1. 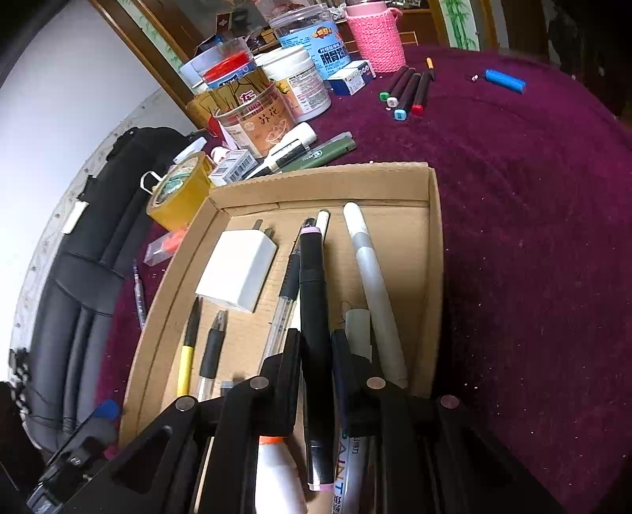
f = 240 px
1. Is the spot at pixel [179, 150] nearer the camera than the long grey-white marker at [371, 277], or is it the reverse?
the long grey-white marker at [371, 277]
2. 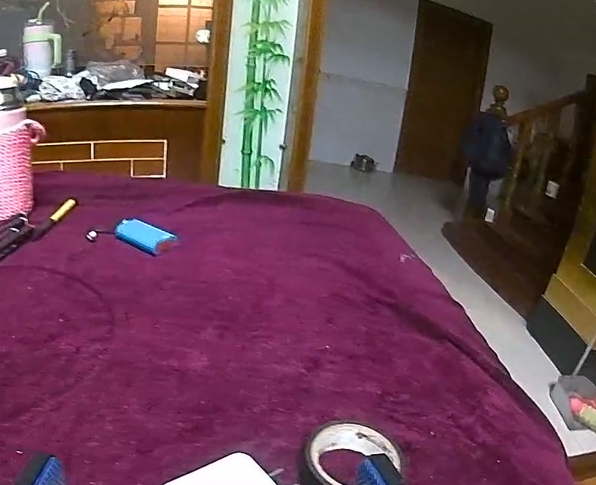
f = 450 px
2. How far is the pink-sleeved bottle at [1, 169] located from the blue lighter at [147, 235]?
~21.0 centimetres
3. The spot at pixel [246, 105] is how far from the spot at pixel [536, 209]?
~252.3 centimetres
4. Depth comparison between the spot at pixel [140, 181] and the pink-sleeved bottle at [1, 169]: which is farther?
the spot at pixel [140, 181]
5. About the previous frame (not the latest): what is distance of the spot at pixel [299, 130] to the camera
~23.1 centimetres
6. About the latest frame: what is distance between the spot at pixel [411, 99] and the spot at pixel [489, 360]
~474.6 centimetres
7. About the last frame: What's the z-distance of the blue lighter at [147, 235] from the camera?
~45.7 centimetres
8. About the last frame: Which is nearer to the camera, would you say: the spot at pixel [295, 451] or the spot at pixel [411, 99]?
the spot at pixel [295, 451]
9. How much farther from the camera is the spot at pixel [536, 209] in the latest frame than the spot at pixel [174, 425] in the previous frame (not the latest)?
294.2 centimetres
